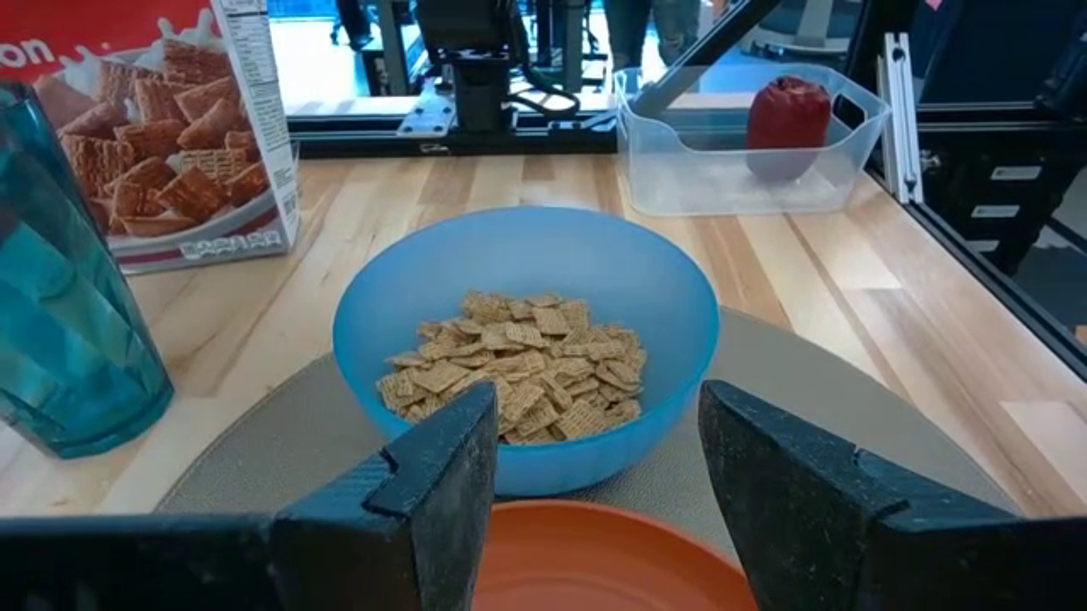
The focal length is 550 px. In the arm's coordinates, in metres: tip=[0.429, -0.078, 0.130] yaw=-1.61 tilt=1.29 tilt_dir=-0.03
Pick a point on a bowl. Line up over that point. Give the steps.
Bowl: pixel (518, 341)
Spot straight below the gripper: below the image
Offset right in the image ~ -0.027 m
Offset up in the image ~ 0.138 m
Image right, in the arm's axes = (cos(yaw), sin(yaw)) = (cos(-1.61), sin(-1.61)) = (-0.039, -0.999)
Image up, in the arm's axes = (-sin(yaw), cos(yaw)) = (0.999, -0.039)
Move = offset right * image right + offset up * image up = -0.027 * (-0.039, -0.999) + 0.138 * (0.999, -0.039) = (0.139, 0.022) m
Target = tip + move = (0.429, -0.078) + (0.139, 0.022) = (0.568, -0.056) m
Length of the move = sqrt(0.139**2 + 0.022**2) = 0.141 m
Lined up before the move (within 0.02 m)? 0.141 >= 0.02, so no
